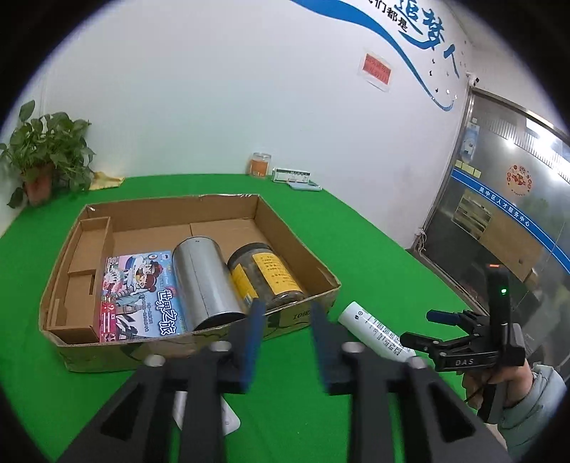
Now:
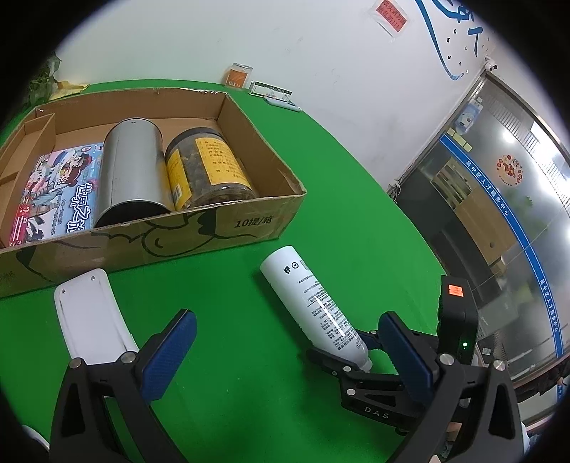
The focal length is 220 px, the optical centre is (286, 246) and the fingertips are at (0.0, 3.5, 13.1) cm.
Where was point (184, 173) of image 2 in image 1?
[250, 284]
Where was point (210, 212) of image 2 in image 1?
[276, 313]
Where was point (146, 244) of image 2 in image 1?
[230, 338]
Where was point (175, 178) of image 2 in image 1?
[243, 288]
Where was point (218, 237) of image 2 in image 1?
[281, 327]
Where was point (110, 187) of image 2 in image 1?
[199, 301]
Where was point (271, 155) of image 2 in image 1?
[309, 256]
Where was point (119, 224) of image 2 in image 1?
[213, 328]
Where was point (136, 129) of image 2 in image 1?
[201, 247]
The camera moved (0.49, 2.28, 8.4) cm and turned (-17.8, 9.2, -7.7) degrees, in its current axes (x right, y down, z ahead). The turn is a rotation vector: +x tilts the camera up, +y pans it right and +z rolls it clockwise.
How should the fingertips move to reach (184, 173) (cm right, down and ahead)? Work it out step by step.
Same point in image 1: (250, 284)
Lens distortion: too large to triangulate
Estimated depth ≈ 17.4 cm
Right of the camera ≈ -9.2 cm
Down from the camera ≈ -6.5 cm
From the fingertips = (right, down, depth) - fingertips = (-9.2, -6.5, 17.4) - (0.0, 3.5, 13.1) = (-9.2, -10.0, 4.3) cm
Would closing now pinch that exact spot? no
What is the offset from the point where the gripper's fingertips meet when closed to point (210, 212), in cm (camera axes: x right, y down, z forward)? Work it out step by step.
Same point in image 1: (276, 313)
Lens distortion: too large to triangulate
Estimated depth ≈ 16.9 cm
Right of the camera ≈ -6.2 cm
Down from the camera ≈ -2.7 cm
From the fingertips = (right, down, depth) - fingertips = (-6.2, -2.7, 16.9) - (0.0, 3.5, 13.1) = (-6.2, -6.2, 3.8) cm
Would closing now pinch that exact spot? no
